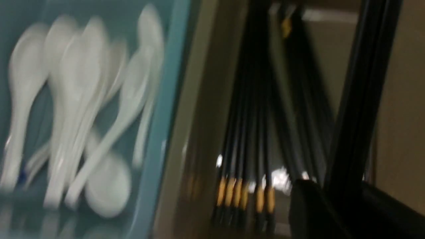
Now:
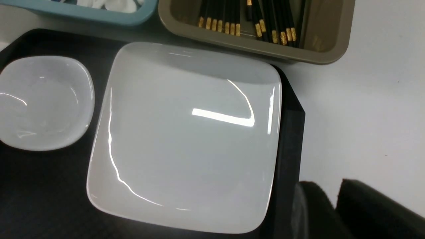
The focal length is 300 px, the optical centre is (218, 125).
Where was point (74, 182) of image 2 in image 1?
out of view
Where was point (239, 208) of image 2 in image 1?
out of view
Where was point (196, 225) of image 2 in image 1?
out of view
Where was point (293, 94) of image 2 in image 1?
out of view
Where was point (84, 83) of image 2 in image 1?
out of view
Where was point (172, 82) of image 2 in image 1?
out of view
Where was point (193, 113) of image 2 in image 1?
out of view
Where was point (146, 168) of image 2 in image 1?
out of view
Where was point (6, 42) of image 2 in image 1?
out of view
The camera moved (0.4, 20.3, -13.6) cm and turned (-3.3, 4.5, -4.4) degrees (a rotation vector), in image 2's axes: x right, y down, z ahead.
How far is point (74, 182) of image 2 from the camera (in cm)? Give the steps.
Same point in image 1: out of view, so can't triangulate
Depth ~ 38.8 cm
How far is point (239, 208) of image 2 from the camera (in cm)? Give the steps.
Same point in image 1: out of view, so can't triangulate
Depth ~ 38.1 cm
